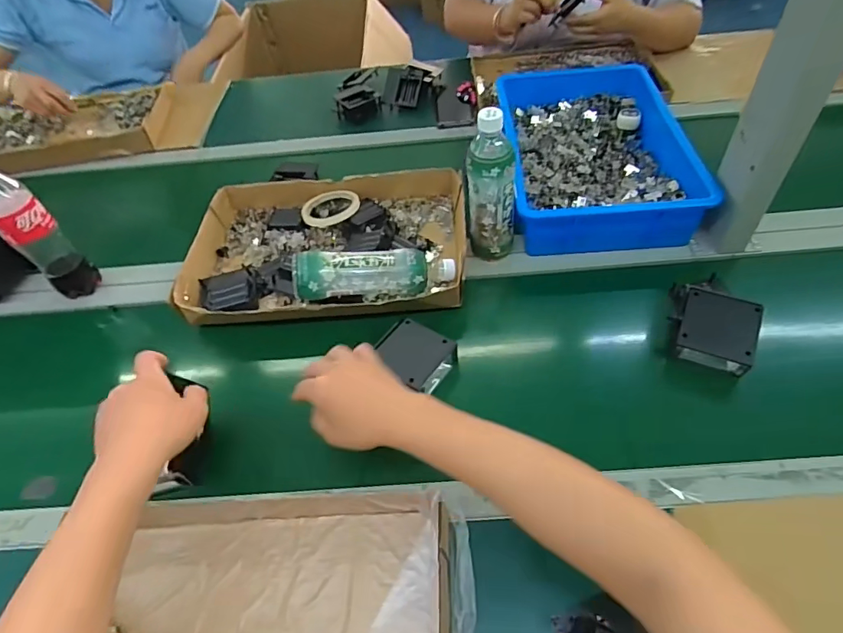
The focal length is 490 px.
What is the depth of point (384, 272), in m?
0.64
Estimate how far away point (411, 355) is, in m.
0.59
